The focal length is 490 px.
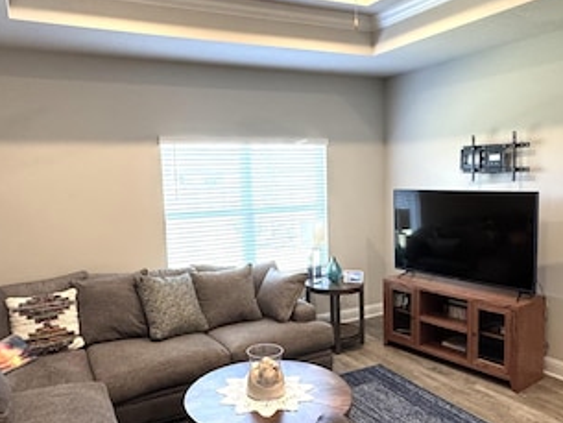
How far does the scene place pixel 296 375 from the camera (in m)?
2.70

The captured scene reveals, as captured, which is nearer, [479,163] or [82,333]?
[82,333]

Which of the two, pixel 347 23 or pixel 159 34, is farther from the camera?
pixel 347 23

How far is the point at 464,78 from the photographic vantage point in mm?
4304

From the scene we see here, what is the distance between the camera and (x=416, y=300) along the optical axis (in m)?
4.15

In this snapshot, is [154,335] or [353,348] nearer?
[154,335]

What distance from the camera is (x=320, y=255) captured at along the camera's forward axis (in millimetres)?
4848

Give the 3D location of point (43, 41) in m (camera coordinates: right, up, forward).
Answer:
(-1.67, 1.18, 3.42)

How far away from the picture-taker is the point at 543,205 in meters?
3.77

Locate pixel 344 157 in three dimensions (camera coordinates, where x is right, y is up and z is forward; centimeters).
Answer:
(64, 55, 507)

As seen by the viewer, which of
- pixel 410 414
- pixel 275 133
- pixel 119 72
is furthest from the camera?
pixel 275 133

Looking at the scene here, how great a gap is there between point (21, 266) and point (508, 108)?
399 cm

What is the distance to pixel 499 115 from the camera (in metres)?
4.01

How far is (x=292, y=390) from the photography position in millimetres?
2500

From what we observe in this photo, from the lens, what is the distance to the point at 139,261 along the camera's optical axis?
13.5ft

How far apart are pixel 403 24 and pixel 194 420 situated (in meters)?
3.21

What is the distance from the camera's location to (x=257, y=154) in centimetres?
461

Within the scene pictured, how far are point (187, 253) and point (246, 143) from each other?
1148 mm

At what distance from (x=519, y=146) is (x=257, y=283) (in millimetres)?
2334

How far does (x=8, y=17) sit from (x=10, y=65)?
2.56ft

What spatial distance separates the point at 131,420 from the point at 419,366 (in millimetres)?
2286

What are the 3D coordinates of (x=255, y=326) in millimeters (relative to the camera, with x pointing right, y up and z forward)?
(-193, -849, 3586)

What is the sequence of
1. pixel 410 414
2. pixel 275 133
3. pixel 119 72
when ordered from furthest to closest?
pixel 275 133 → pixel 119 72 → pixel 410 414
